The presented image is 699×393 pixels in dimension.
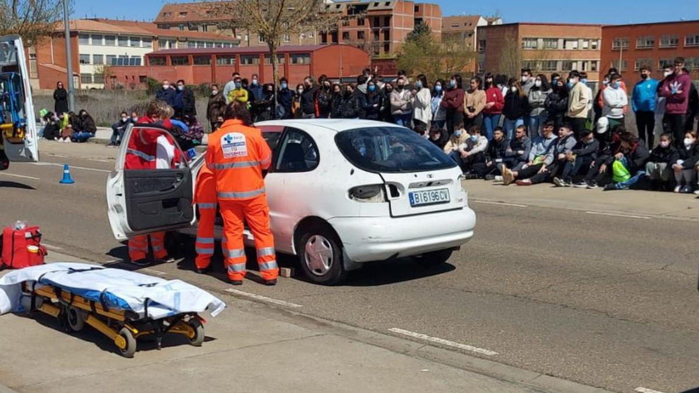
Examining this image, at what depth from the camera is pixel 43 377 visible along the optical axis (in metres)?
5.38

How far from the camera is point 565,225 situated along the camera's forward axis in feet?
38.3

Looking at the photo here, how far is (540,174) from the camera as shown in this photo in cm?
1605

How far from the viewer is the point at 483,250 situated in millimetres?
9883

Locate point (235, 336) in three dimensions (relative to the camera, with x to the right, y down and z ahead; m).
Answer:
(-0.89, 1.09, 6.39)

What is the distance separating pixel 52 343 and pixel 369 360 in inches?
94.3

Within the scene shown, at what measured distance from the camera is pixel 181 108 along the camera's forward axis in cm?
2283

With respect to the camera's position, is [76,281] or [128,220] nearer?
[76,281]

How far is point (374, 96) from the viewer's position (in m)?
19.9

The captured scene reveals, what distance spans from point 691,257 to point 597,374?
4.39m

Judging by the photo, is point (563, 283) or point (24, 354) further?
point (563, 283)

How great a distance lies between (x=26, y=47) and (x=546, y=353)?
37.8 metres

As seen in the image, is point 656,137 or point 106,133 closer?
point 656,137

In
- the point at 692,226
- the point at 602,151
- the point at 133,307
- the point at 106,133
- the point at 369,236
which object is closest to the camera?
the point at 133,307

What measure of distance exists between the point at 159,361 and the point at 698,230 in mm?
8085

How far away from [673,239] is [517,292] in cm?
373

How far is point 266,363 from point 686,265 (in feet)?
17.6

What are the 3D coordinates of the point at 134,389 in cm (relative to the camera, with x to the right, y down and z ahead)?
(-134, 121, 514)

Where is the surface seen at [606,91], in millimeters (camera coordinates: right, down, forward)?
(5116, -2086, 16344)

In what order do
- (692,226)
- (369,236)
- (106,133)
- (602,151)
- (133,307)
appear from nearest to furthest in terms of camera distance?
(133,307), (369,236), (692,226), (602,151), (106,133)

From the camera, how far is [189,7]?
3191cm

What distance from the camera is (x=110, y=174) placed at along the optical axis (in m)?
8.68

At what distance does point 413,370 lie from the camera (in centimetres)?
557
